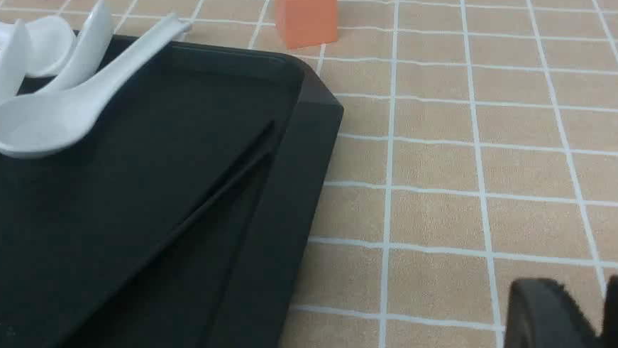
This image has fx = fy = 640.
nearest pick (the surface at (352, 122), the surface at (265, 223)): surface at (265, 223)
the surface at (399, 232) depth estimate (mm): 308
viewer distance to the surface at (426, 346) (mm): 263
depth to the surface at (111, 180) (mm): 337
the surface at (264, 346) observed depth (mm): 234
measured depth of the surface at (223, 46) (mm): 433
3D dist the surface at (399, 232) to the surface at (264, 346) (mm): 101
